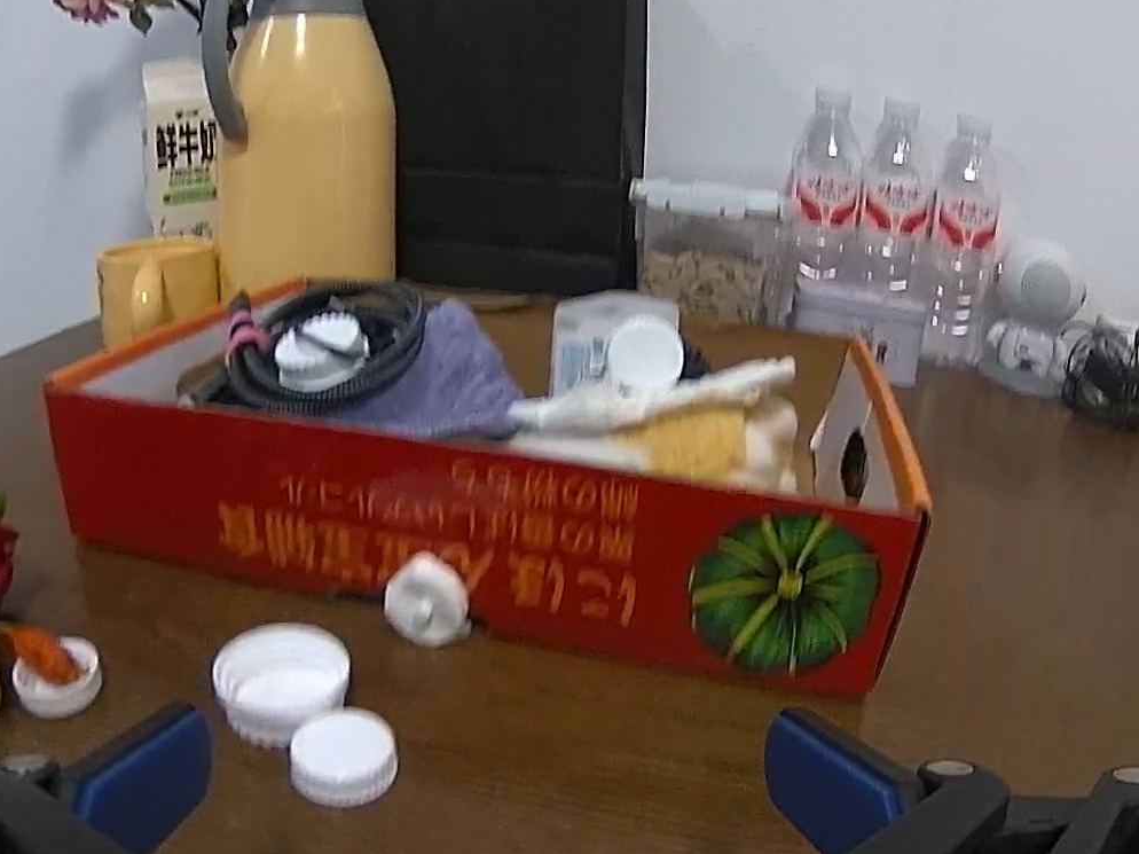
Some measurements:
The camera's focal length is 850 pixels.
Toward which side of the image, left or right, must the small cap at (346,762) move to be horizontally centred? Format: JSON
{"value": "right"}
In the image, going from the red cardboard box at (721,581) to the small cap at (346,762), is the direction up or down? Format: JSON
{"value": "down"}
Is the small cap at (346,762) too wide for the fingers, given they open to 2.2 inches? Format: JSON
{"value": false}
Which way across the photo must the red cardboard box at (721,581) be dragged so that it reaches the small cap at (346,762)? Answer right or left. Format: JSON
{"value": "left"}
